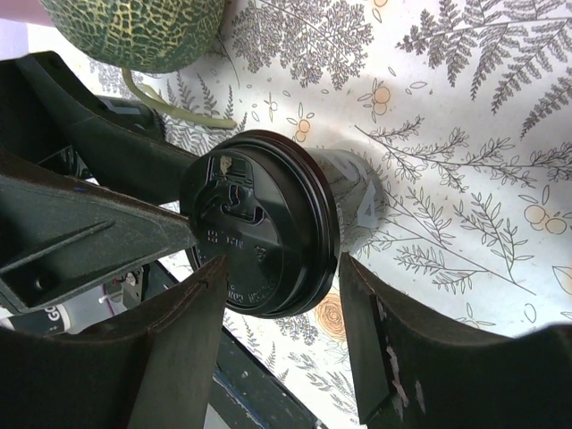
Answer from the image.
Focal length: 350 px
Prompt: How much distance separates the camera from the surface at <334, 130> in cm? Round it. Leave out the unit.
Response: 24

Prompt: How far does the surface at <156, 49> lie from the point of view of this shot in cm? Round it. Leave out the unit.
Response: 22

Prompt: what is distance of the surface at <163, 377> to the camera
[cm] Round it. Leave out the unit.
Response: 7

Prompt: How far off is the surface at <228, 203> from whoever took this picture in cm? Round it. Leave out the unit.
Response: 15

